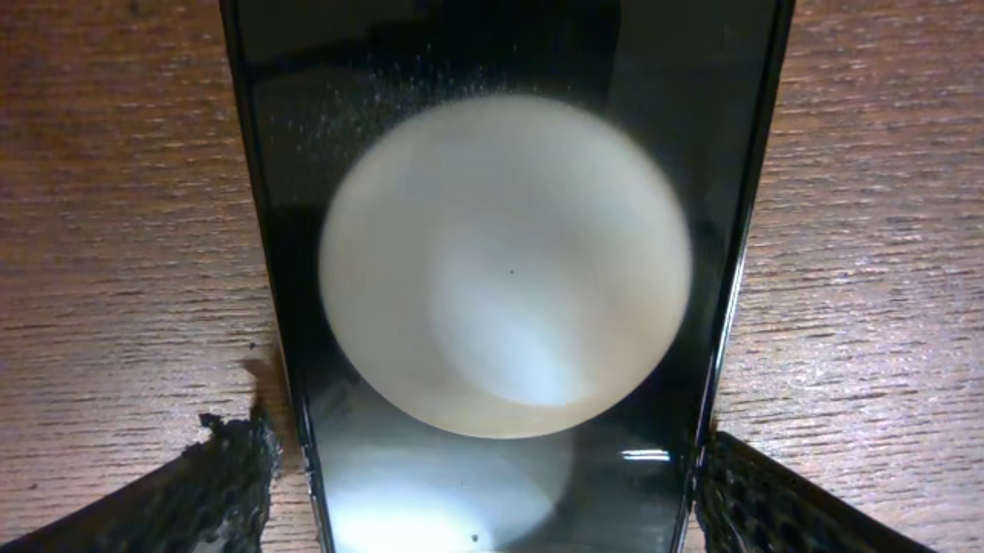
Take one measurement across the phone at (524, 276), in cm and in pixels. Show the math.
Real size ≈ 7.8 cm
Edge pixels: (271, 276), (738, 276)
Size in pixels = 738 − 271 = 467 px
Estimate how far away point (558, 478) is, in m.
0.097
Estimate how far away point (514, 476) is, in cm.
9.6
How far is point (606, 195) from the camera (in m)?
0.074
